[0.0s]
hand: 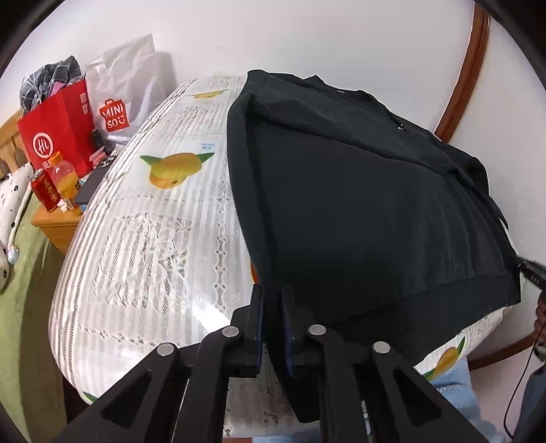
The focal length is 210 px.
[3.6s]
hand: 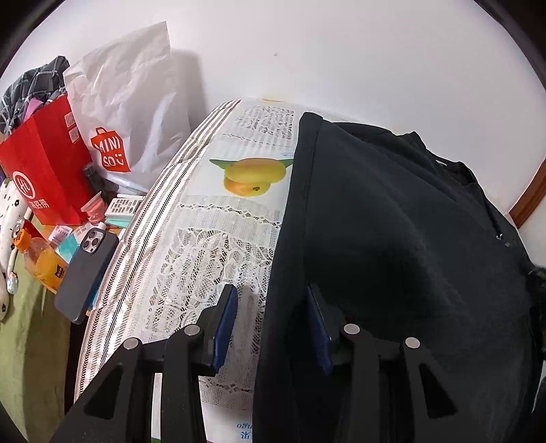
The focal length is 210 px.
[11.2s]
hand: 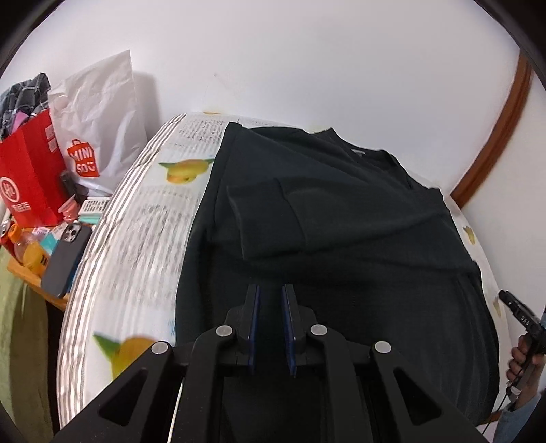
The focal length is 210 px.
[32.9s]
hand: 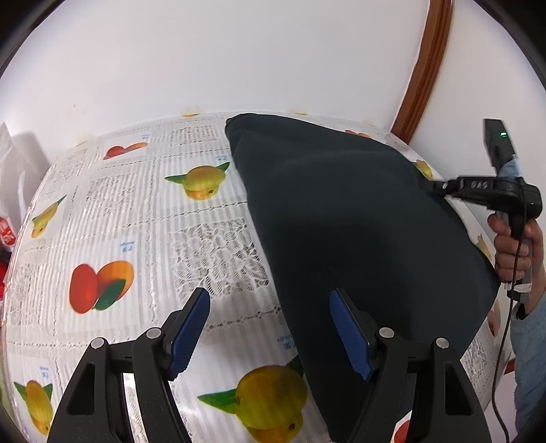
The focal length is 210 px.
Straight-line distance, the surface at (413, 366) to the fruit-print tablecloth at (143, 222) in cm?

About 24.2 centimeters

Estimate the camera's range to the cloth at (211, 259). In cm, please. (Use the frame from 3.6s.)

About 13.9 centimeters

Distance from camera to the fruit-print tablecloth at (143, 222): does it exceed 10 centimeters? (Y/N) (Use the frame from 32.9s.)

Y

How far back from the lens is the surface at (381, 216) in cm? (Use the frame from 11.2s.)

About 25.3 centimeters

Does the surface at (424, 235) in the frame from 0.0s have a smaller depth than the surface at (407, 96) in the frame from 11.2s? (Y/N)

Y

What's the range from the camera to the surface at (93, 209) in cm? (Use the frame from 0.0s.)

About 14.8 centimeters

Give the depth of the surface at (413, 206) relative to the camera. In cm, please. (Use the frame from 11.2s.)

About 31.0 centimeters

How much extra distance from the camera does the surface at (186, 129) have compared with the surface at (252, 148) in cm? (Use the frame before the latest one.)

About 5.4 centimeters

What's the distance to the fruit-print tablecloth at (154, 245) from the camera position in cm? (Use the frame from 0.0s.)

About 13.8 centimeters

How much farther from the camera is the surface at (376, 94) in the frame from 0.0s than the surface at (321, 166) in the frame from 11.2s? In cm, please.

21.1 centimeters

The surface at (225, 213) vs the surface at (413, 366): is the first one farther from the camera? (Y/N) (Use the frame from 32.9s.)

Y

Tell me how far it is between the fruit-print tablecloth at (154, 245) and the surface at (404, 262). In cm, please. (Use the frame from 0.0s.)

About 20.0 centimeters

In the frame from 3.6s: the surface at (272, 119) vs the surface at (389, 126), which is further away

The surface at (389, 126)

